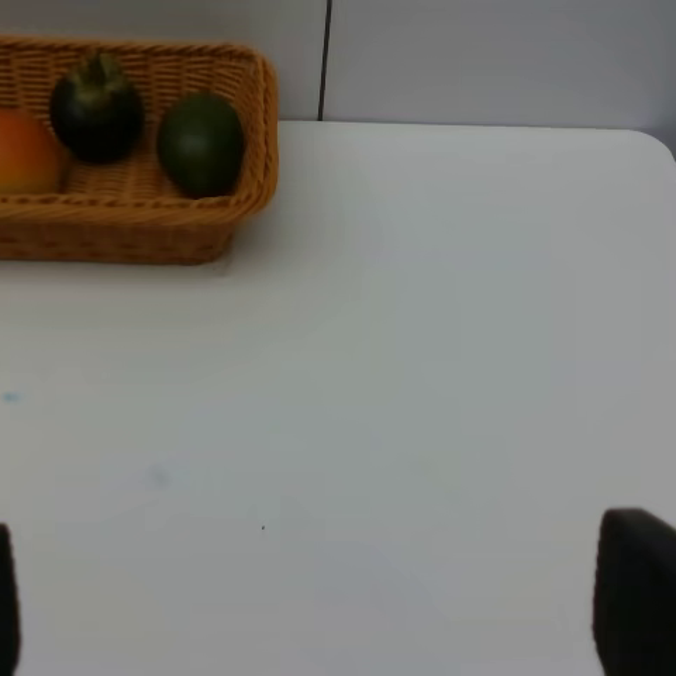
| the orange basket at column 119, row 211 left/right of gripper | left |
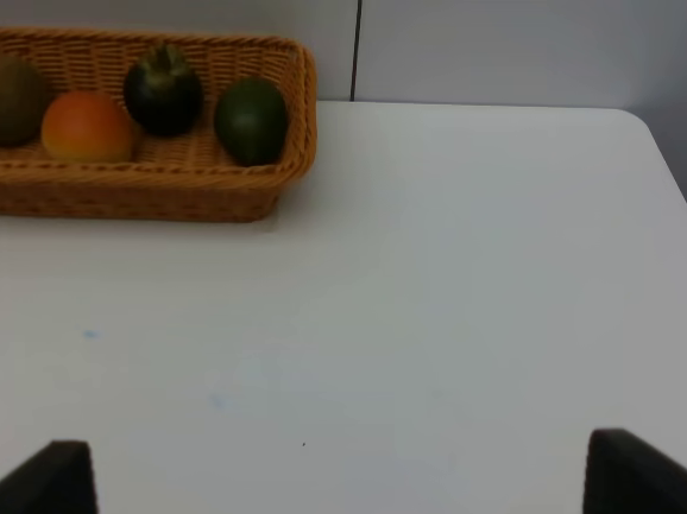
| the orange basket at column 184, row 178 left/right of gripper | left |
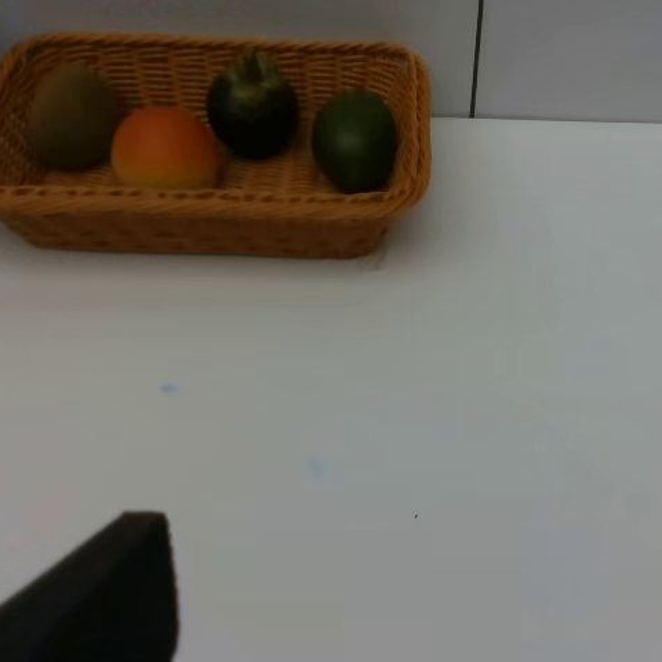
| the orange basket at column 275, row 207 left/right of gripper | left |
